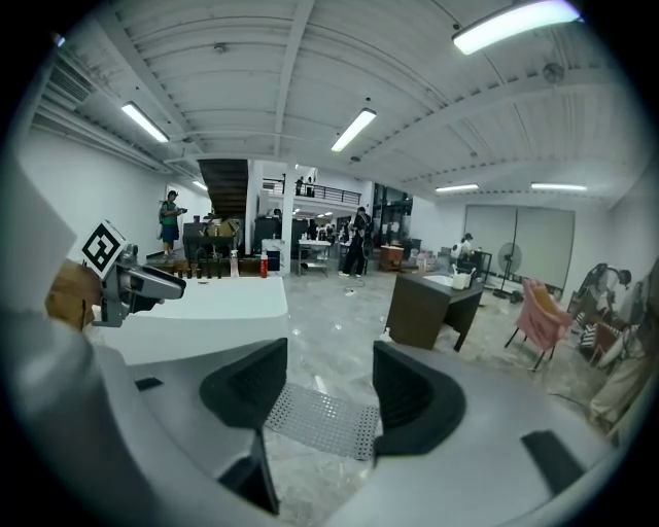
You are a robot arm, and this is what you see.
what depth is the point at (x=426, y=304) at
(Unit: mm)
915
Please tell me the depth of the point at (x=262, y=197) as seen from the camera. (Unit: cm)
421.1
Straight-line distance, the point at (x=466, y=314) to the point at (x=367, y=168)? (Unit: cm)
402.8
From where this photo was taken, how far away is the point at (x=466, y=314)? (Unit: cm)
118.7
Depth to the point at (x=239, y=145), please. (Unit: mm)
2550
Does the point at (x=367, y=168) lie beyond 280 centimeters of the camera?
yes
